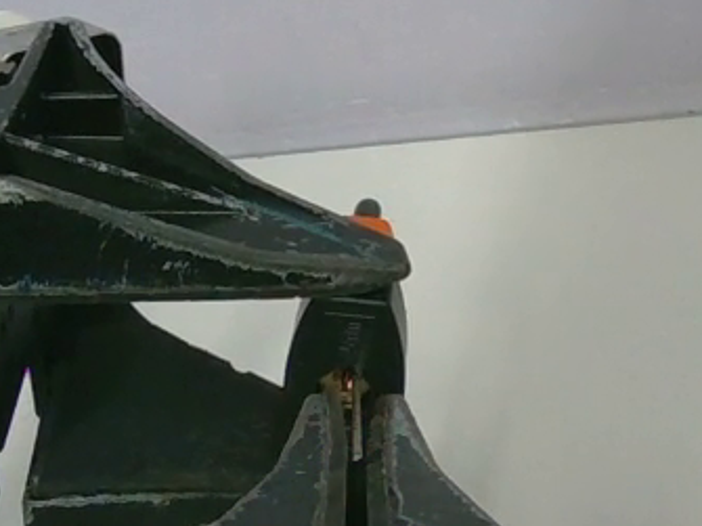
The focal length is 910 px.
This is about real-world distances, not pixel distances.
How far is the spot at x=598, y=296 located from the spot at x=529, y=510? That's roughly 134mm.
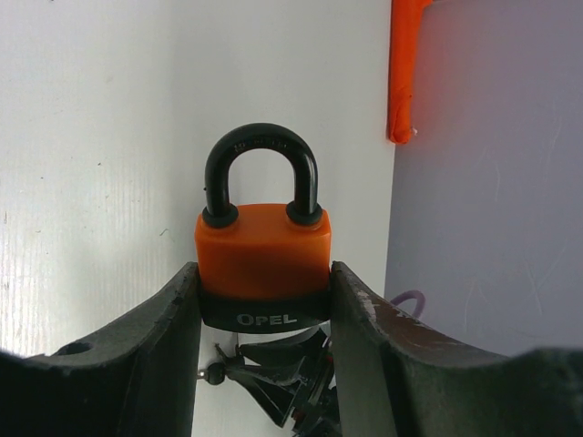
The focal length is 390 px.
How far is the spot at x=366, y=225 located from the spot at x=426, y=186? That's roughly 203mm.
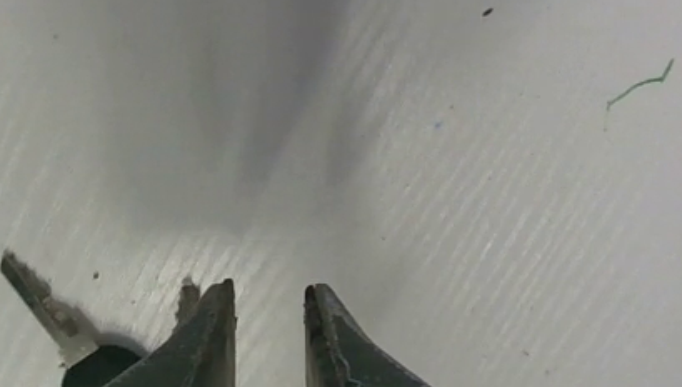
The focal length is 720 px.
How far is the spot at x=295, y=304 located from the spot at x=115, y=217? That's roughly 49mm.
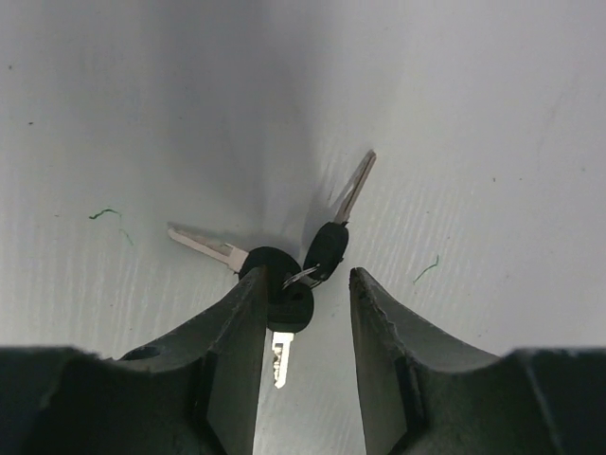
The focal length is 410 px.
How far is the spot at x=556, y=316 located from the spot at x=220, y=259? That's roughly 173mm.
